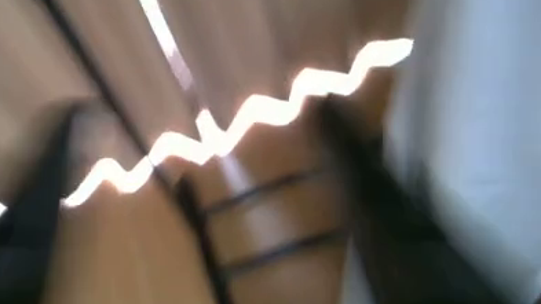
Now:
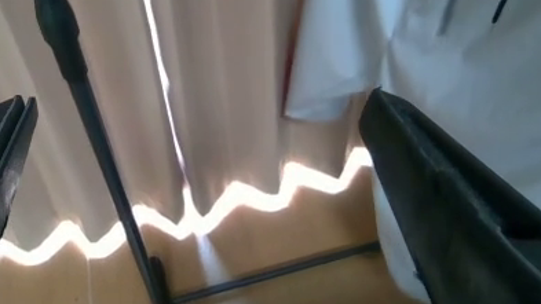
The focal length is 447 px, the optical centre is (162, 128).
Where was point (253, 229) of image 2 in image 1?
[271, 140]
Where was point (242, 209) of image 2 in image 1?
[257, 126]
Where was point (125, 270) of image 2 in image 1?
[156, 199]
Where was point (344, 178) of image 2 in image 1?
[355, 75]
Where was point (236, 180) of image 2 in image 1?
[248, 95]
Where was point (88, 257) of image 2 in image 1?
[122, 193]
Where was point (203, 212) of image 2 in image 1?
[223, 128]
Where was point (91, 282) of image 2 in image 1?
[128, 213]
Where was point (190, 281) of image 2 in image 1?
[217, 196]
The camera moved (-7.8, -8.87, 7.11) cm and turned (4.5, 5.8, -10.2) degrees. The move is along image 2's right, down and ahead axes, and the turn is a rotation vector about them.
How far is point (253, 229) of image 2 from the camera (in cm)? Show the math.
Same point in image 1: (271, 140)
Lens distortion: small
Without the rotation = (271, 140) rotated by (-4.5, -5.8, 10.2) degrees = (218, 190)
Parallax in y = 190 - 229 = -39 px
Pixels from centre = 190 - 128 = 62 px
Depth = (focal length × move down - pixels from centre × move ahead) / parallax = (447 × (-8.87) - 62 × 7.11) / (-39) = (-3964.89 - 440.82) / (-39) = -4405.71 / (-39) = 113.0 cm
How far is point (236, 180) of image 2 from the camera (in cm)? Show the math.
Same point in image 1: (248, 95)
Lens distortion: small
Without the rotation = (248, 95) rotated by (-4.5, -5.8, 10.2) degrees = (203, 142)
Parallax in y = 142 - 180 = -38 px
Pixels from centre = 142 - 128 = 14 px
Depth = (focal length × move down - pixels from centre × move ahead) / parallax = (447 × (-8.87) - 14 × 7.11) / (-38) = (-3964.89 - 99.54) / (-38) = -4064.43 / (-38) = 107.0 cm
